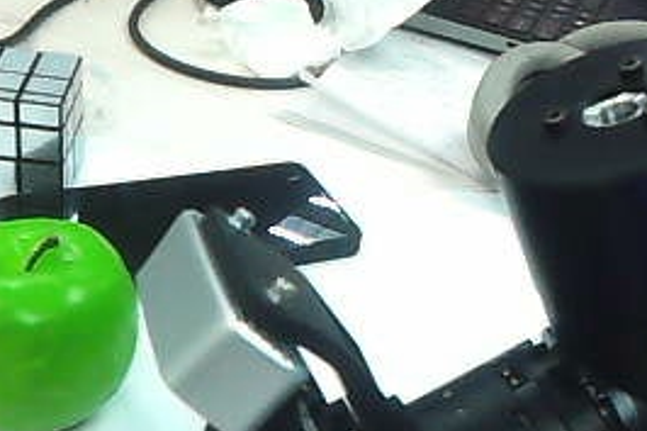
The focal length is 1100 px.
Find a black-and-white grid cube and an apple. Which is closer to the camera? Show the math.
Black-and-white grid cube: at (8, 101), depth ≈ 52.1 cm
Apple: at (25, 300), depth ≈ 38.2 cm
Compare the depths: 38.2 < 52.1
Closer: apple
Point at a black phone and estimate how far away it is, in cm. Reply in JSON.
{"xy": [300, 220], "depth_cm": 55.3}
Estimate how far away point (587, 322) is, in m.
0.27
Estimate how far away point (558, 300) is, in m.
0.27
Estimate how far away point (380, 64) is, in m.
0.73
